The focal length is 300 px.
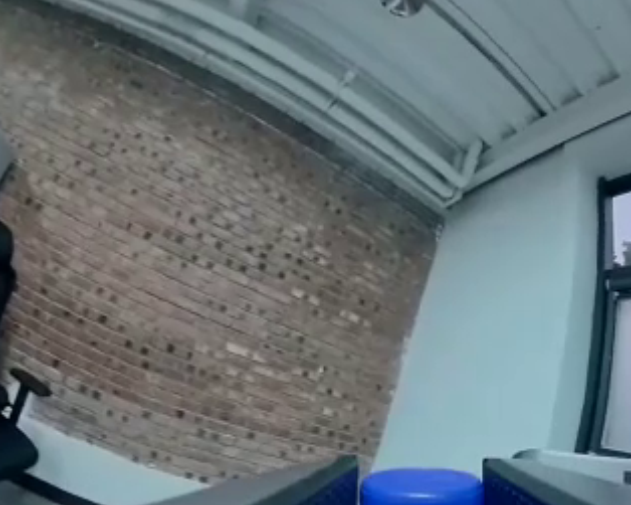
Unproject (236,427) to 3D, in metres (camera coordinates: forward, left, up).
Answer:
(1.499, 0.469, -0.895)

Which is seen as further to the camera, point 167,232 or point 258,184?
point 258,184

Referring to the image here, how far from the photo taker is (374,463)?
1608 millimetres

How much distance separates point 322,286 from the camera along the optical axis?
184.6 centimetres

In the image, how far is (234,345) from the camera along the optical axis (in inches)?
63.81

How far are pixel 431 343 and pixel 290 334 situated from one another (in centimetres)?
84.2

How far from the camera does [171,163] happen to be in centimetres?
177.1

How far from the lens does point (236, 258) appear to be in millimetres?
1749

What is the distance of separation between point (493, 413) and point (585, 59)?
1895 millimetres

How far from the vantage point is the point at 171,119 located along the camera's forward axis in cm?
183.3

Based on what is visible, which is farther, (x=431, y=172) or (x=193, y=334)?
(x=431, y=172)

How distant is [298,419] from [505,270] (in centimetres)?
142.6

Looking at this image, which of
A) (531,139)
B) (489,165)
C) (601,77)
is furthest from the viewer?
(489,165)

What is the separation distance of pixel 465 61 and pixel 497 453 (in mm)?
2074

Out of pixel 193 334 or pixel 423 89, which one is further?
pixel 423 89

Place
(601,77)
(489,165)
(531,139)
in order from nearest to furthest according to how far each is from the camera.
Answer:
(601,77)
(531,139)
(489,165)

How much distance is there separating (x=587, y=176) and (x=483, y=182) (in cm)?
75.2

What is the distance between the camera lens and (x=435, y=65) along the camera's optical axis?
1666 mm

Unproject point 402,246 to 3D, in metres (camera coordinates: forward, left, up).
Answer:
(2.089, -0.601, 0.053)

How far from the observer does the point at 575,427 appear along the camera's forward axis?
30.15 inches

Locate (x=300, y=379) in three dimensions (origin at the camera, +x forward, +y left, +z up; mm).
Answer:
(1661, 111, -705)

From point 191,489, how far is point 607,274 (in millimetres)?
2388

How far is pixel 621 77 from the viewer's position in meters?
1.016
